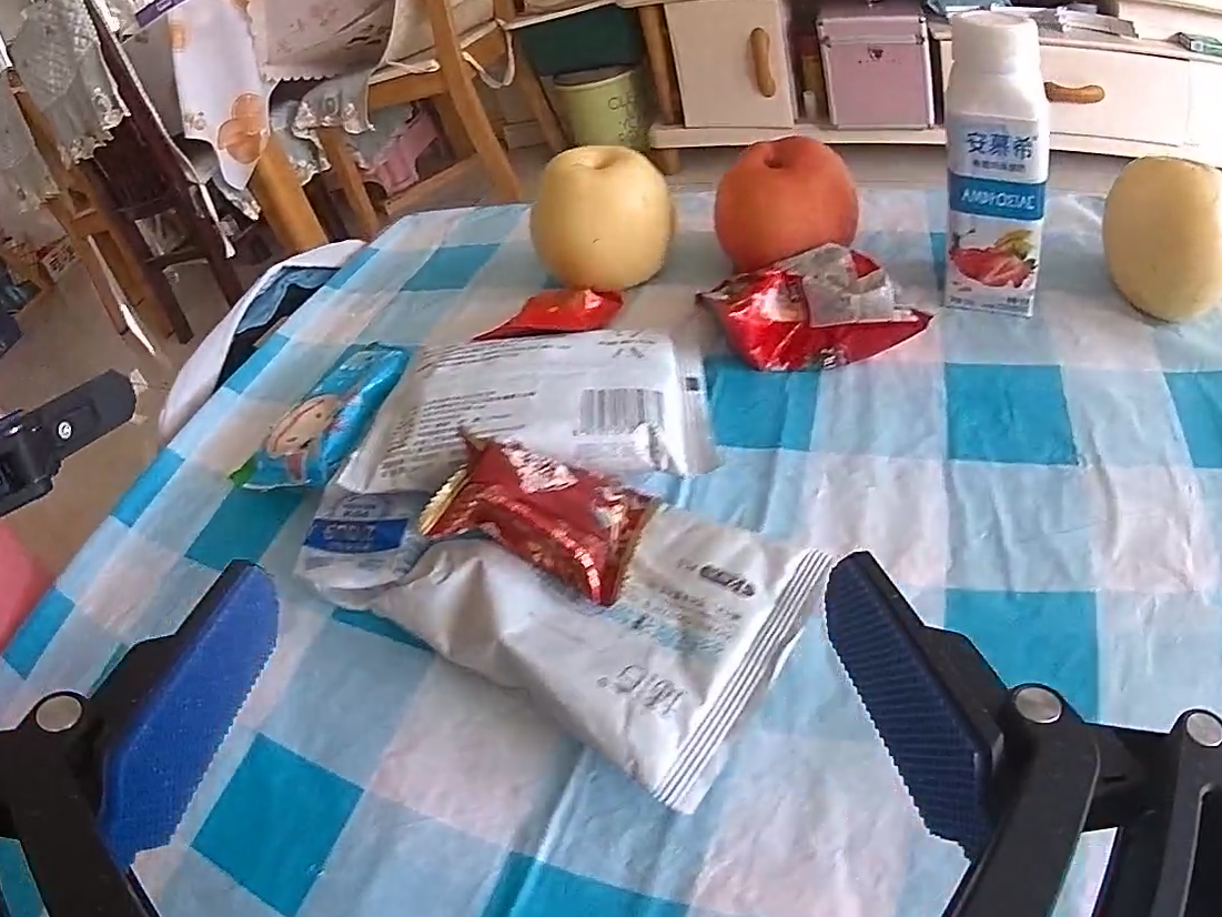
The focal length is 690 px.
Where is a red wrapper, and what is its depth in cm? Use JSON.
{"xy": [555, 516], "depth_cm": 21.4}
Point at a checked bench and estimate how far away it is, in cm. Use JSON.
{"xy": [1050, 525], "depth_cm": 19.1}
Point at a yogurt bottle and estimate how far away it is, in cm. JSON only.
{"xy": [997, 161], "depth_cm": 23.4}
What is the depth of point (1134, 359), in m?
0.226
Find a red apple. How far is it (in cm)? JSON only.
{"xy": [785, 201], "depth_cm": 30.7}
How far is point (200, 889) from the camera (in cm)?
16.5
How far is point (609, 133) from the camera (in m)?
1.559
